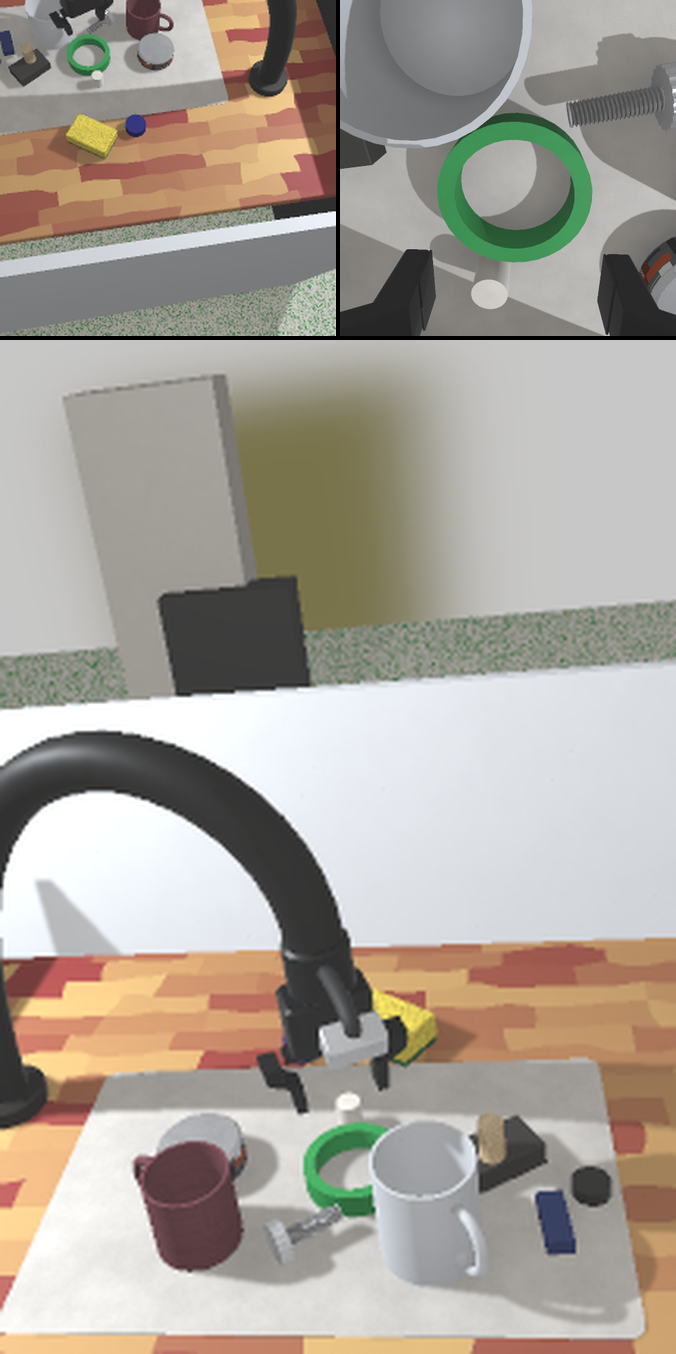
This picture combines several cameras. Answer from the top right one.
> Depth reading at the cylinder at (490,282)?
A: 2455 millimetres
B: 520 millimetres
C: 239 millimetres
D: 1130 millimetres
C: 239 millimetres
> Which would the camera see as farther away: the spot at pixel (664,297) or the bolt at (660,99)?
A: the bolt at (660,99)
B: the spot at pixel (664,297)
B: the spot at pixel (664,297)
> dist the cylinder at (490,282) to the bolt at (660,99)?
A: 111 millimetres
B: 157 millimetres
B: 157 millimetres
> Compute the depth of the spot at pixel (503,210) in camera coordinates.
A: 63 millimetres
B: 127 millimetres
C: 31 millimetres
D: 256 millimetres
D: 256 millimetres
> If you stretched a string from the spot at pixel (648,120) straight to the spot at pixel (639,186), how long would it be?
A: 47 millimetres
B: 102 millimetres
A: 47 millimetres
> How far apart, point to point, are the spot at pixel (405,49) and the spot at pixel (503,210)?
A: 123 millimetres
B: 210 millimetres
A: 123 millimetres
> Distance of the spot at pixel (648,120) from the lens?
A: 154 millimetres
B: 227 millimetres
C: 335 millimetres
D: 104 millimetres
B: 227 millimetres
